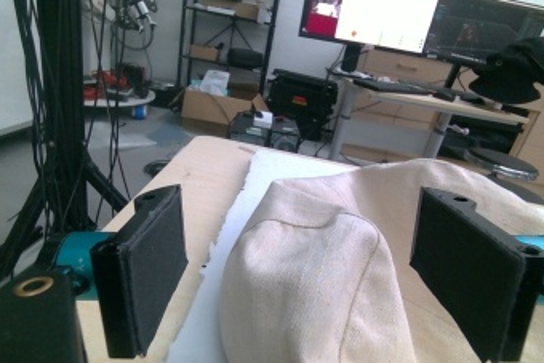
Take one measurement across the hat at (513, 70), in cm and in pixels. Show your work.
Actual size ≈ 25.5 cm
Endpoints: (513, 43), (513, 103)
Size in pixels = 103 − 43 = 60 px
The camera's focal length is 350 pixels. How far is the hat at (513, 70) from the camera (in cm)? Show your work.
Distance = focal length × actual size / size in pixels = 350 × 25.5 / 60 = 148.8 cm
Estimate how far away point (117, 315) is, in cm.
7.2
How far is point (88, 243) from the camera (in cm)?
7.8
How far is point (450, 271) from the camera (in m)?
0.089
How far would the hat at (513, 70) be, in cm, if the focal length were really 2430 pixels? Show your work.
Distance = focal length × actual size / size in pixels = 2430 × 25.5 / 60 = 1032.8 cm
